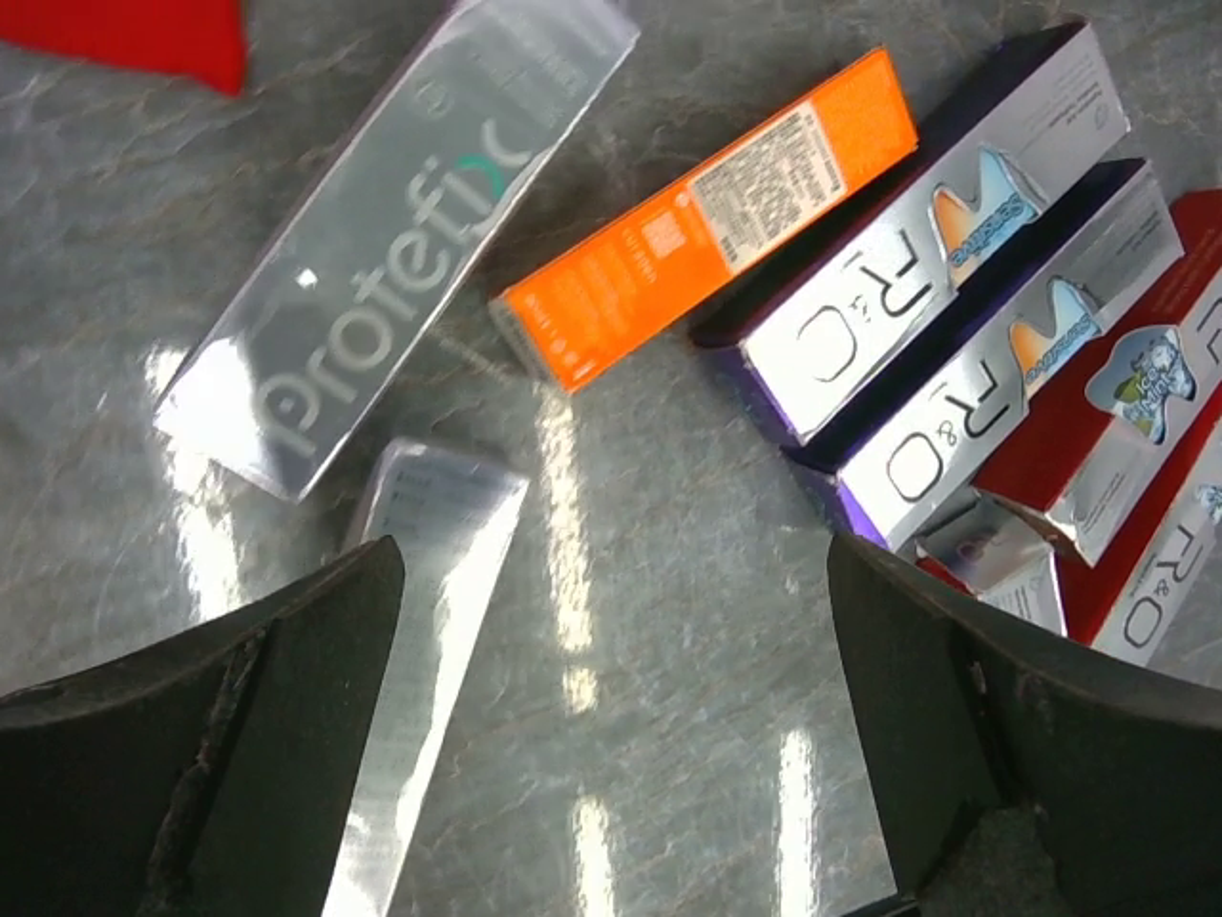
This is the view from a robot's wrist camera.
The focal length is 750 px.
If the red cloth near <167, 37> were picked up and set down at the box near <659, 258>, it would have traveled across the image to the right.
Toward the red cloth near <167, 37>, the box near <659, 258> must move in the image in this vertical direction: up.
